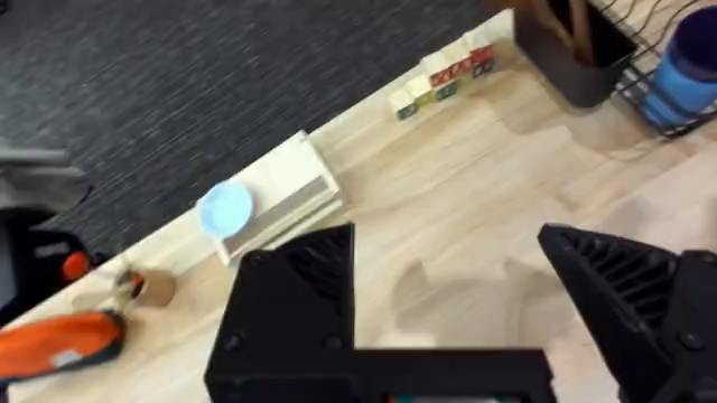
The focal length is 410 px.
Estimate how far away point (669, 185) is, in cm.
47.8
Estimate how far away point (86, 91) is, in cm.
210.4
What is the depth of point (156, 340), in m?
0.590
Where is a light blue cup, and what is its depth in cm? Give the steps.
Location: (225, 205)
Edge pixels: (203, 231), (246, 188)
Apparent size = √((246 - 203)² + (231 - 188)²) = 61 px
Physical size ≈ 8.0 cm
Depth = focal length · physical size / apparent size = 410 · 8.0 / 61 = 53.8 cm
